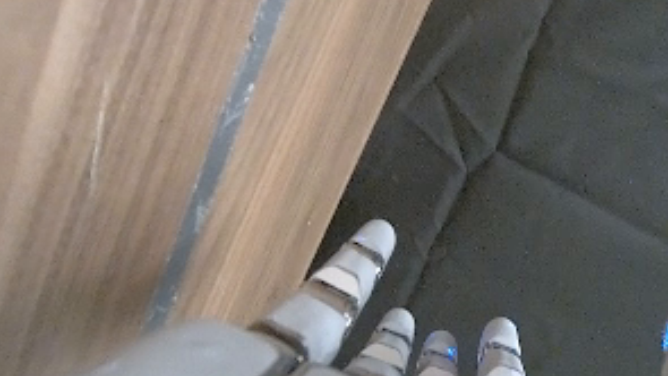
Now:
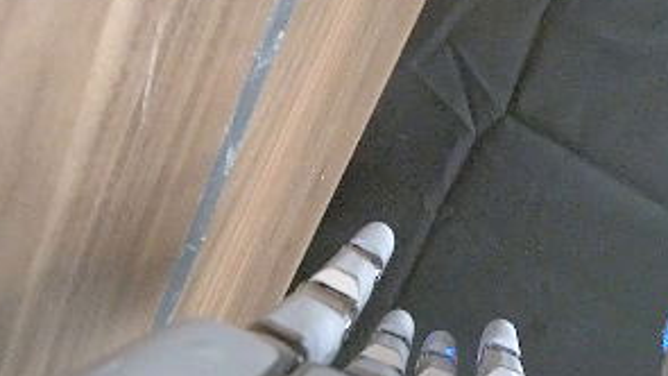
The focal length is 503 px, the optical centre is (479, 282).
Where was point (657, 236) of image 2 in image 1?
[655, 268]
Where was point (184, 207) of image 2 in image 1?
[150, 268]
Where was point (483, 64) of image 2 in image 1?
[471, 101]
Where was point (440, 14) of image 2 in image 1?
[426, 54]
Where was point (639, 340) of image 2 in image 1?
[641, 375]
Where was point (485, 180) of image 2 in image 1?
[477, 216]
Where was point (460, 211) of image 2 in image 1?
[453, 249]
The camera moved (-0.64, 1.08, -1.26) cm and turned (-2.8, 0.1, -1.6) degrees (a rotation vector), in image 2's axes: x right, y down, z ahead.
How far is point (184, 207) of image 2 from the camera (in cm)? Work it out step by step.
Same point in image 1: (150, 268)
Lens distortion: small
Without the rotation = (150, 268) rotated by (2.8, -0.1, 1.6) degrees = (149, 234)
Parallax in x = 149 - 184 = -35 px
Pixels from centre = 149 - 479 = -330 px
Depth = (focal length · move right - pixels from centre · move ahead) / parallax = (503 · (-0.64) - (-330) · (-1.26)) / (-35) = (-321.92 - 415.8) / (-35) = -737.72 / (-35) = 21.1 cm
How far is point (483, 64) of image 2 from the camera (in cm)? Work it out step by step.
Same point in image 1: (471, 101)
Lens distortion: small, but non-square pixels can throw off triangulation
Estimated depth ≈ 45.5 cm
